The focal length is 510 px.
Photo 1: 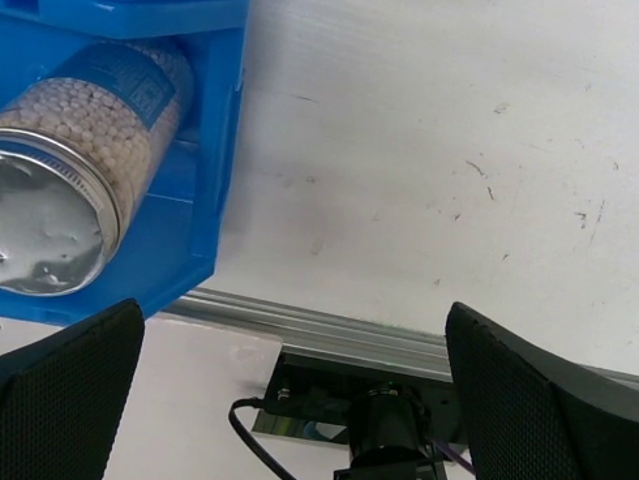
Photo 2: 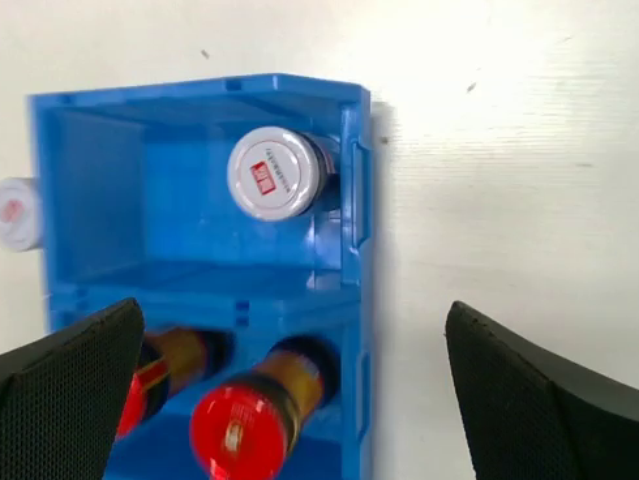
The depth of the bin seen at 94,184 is 0.42 m.
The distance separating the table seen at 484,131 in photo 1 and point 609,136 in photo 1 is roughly 0.08 m.
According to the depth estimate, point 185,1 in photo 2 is 0.45 m from the camera.
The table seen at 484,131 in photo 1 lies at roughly 0.31 m from the camera.
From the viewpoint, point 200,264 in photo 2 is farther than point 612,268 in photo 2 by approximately 0.10 m.
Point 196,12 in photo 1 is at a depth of 0.19 m.
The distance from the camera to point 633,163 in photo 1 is 0.32 m.
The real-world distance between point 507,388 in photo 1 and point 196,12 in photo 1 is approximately 0.17 m.
